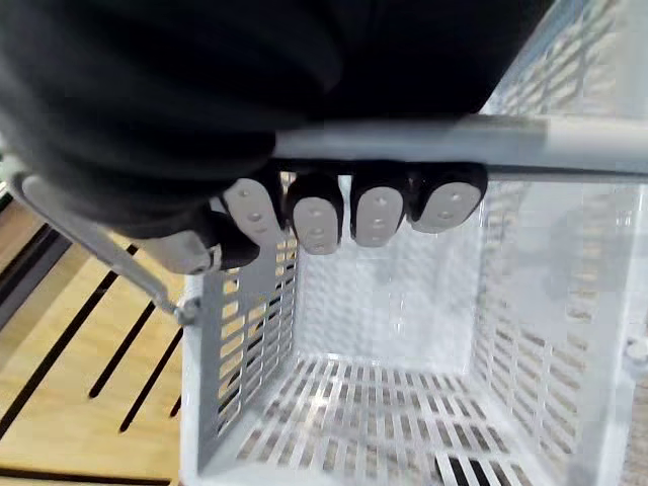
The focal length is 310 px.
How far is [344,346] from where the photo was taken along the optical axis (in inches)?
13.75

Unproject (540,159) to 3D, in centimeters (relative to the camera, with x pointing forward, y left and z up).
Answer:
(7.2, -5.3, 2.3)

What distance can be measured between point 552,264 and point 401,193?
175 millimetres

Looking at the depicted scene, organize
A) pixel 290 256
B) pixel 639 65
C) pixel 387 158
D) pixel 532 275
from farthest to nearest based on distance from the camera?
pixel 290 256 > pixel 532 275 > pixel 639 65 > pixel 387 158

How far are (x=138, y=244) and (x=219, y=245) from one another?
0.90 inches

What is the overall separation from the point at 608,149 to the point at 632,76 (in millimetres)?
103

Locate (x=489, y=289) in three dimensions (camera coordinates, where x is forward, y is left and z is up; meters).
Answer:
(0.295, -0.167, -0.033)

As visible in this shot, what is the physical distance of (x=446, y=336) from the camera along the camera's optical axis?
330 mm

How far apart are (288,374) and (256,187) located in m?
0.26

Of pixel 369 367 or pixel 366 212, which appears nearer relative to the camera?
pixel 366 212

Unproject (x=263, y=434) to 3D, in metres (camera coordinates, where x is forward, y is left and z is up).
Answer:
(0.228, 0.039, -0.134)

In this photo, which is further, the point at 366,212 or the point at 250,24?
the point at 366,212

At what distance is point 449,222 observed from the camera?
0.293ft

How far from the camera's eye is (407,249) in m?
0.33

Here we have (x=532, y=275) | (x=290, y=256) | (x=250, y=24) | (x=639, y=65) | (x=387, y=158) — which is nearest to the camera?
(x=250, y=24)

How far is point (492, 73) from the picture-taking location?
0.204 ft

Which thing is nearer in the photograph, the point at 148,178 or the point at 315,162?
the point at 148,178

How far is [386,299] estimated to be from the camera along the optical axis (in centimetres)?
34.1

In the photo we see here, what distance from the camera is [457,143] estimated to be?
0.07 m

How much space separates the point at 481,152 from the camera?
0.239ft

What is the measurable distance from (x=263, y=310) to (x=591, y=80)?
0.26m

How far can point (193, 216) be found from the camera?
8.3 centimetres

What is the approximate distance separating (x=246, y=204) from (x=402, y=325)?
0.965 feet
